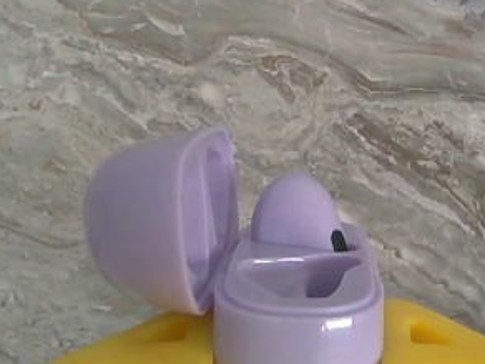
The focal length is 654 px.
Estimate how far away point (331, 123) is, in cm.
45.5
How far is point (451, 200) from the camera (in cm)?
43.9
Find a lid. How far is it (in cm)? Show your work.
Location: (153, 218)
Edge pixels: (157, 137), (164, 310)
Size in pixels = sqrt((164 - 157)^2 + (310 - 137)^2) = 173 px
Physical size ≈ 2.0 cm
Depth = focal length * physical size / size in pixels = 654 * 2.0 / 173 = 7.6 cm
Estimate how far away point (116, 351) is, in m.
0.07
